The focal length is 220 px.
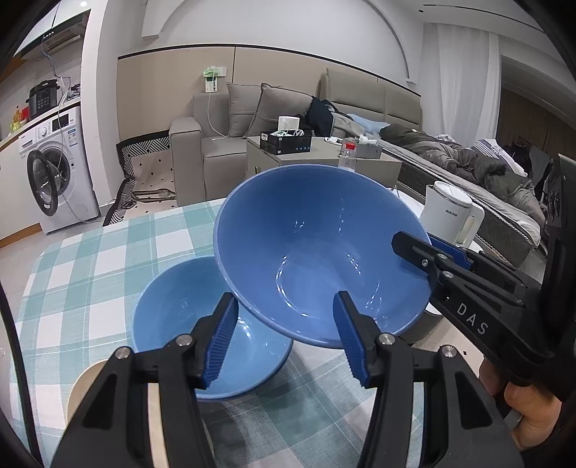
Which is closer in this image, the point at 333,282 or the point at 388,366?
the point at 388,366

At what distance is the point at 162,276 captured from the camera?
23.1 centimetres

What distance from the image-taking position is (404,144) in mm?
1523

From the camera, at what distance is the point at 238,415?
7.43 inches

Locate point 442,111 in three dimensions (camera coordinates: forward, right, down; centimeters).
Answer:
(222.0, 228.8, -187.5)

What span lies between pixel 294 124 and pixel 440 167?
3.551ft

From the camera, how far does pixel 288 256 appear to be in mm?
204

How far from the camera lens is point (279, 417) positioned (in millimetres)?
193

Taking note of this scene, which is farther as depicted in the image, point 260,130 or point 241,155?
point 260,130

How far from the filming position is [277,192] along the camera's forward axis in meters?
0.20

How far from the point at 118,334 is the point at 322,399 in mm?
298

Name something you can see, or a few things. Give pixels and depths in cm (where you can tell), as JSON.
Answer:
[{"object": "washing machine", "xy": [54, 176]}, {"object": "beige plate", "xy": [86, 382]}, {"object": "checked tablecloth", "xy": [94, 274]}, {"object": "smaller blue bowl", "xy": [180, 317], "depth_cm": 24.2}, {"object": "grey sofa", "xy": [234, 137], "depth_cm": 156.5}]

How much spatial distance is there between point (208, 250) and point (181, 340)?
353 mm

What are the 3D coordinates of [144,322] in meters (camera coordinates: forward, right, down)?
(0.192, -0.155, 0.090)

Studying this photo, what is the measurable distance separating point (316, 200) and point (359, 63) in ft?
8.87

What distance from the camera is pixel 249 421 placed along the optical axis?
18.5 centimetres

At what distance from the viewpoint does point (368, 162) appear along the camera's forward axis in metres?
0.92

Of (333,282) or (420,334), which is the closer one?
(333,282)
